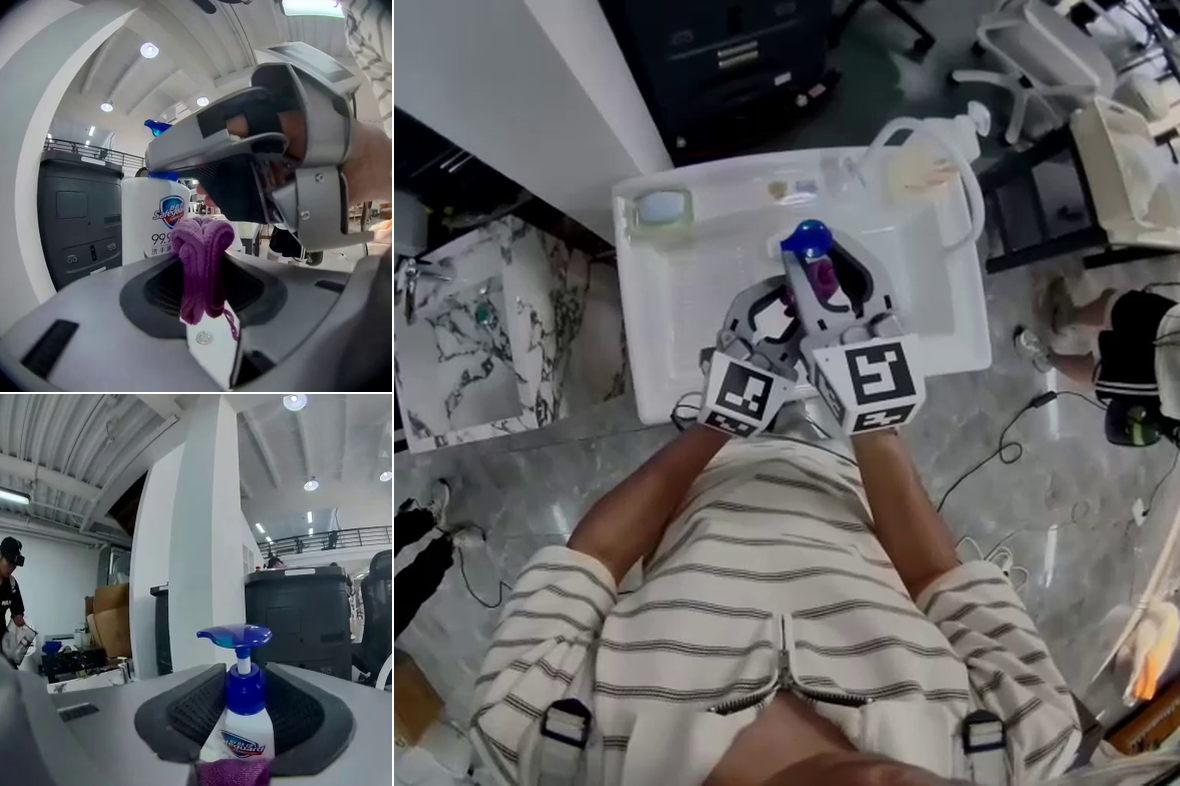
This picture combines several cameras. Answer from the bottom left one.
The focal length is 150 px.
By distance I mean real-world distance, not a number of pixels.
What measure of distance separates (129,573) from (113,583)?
236mm

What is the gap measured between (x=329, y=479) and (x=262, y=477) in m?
2.468

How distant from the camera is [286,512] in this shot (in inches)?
190.24

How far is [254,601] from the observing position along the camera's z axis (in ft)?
2.147

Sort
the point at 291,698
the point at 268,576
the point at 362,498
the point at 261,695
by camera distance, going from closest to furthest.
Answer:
the point at 291,698 < the point at 261,695 < the point at 268,576 < the point at 362,498

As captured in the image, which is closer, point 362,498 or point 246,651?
point 246,651

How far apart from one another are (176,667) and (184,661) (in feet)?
0.177

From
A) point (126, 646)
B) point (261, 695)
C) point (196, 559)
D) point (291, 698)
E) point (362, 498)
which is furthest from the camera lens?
point (362, 498)

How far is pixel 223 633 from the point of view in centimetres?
10.1

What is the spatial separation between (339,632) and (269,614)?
0.336 metres

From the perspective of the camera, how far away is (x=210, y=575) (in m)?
0.464

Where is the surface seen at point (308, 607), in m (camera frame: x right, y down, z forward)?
(0.469, 0.081, 0.521)

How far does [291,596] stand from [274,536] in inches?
253.19

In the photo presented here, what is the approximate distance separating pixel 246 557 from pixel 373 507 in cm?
565.8

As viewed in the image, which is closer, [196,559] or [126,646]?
[196,559]

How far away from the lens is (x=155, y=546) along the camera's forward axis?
4.617ft

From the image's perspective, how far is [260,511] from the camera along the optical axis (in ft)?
17.772

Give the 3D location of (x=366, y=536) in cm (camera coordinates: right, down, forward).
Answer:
(558.9, -195.9, 285.0)

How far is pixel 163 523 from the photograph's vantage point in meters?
1.471

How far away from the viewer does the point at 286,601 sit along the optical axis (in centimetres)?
57.1

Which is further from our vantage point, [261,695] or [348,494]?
[348,494]

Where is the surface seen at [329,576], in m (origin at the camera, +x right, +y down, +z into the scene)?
(0.546, -0.057, 0.468)

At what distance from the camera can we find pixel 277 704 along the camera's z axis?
7.5 centimetres
